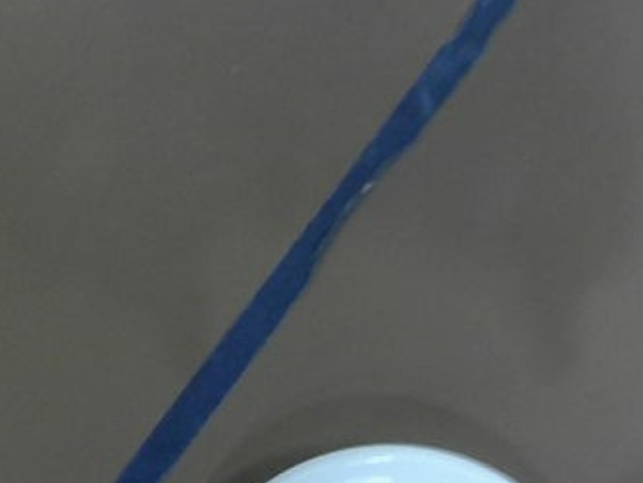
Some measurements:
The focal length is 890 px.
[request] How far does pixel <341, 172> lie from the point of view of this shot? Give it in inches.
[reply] That's 9.1 inches.
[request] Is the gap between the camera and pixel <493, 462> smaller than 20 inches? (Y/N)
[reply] Y
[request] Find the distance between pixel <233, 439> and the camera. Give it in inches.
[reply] I'd estimate 9.1 inches.
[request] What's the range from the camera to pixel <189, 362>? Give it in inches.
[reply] Roughly 9.2 inches from the viewpoint.
